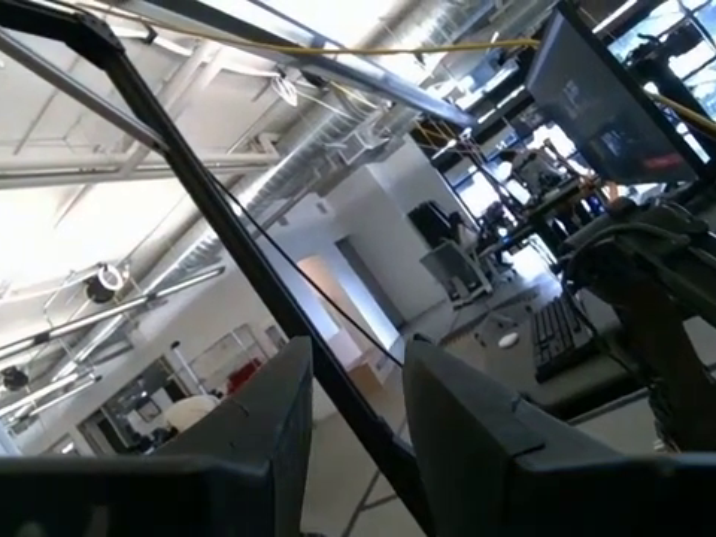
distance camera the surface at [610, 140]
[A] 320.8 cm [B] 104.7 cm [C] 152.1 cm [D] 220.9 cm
[B]
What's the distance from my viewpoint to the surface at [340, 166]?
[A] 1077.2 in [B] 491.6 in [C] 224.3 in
[C]
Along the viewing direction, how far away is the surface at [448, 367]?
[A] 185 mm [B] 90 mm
[B]
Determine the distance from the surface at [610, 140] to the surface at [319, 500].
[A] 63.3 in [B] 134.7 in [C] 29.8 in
[B]
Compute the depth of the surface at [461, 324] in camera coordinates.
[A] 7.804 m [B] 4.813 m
[B]
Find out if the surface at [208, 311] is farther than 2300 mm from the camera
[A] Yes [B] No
[A]
